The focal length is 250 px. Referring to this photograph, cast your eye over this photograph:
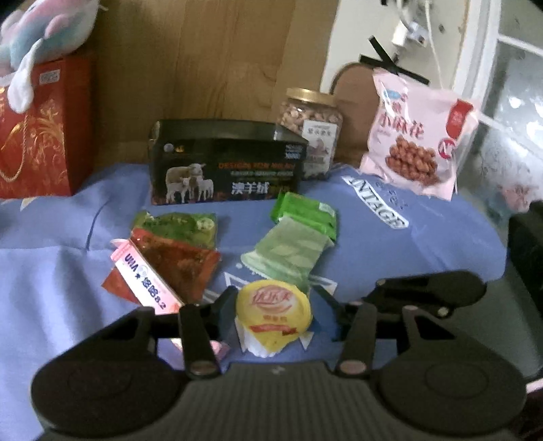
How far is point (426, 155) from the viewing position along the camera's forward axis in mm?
406

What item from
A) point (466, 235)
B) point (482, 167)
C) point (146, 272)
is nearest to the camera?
point (146, 272)

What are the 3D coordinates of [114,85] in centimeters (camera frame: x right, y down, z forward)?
(-26.6, -24.0, 29.6)

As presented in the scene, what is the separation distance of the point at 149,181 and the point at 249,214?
159 millimetres

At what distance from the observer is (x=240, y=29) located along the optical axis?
0.31 m

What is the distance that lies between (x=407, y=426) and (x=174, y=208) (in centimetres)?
29.7

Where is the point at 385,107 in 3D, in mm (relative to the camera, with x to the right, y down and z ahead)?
(209, -243, 415)

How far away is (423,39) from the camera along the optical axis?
32.7 centimetres

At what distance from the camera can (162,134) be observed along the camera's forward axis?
33.2 cm

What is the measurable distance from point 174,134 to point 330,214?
10.17 inches

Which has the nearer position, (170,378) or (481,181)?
(170,378)

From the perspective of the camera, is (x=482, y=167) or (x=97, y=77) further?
(x=482, y=167)

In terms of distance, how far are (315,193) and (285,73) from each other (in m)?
0.23

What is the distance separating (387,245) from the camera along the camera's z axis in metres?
0.29

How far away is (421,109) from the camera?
0.38 metres

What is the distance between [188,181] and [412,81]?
1.790 ft

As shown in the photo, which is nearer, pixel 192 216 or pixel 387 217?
pixel 192 216

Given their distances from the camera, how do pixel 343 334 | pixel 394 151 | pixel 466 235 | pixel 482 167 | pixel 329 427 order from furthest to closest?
1. pixel 482 167
2. pixel 394 151
3. pixel 466 235
4. pixel 343 334
5. pixel 329 427

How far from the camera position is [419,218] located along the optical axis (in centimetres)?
35.2

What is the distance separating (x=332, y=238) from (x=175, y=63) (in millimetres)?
360

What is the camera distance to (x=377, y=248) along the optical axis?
11.12 inches

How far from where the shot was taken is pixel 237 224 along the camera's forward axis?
10.92 inches

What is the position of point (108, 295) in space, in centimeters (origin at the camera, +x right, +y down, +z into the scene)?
(-13.7, 5.1, 16.6)
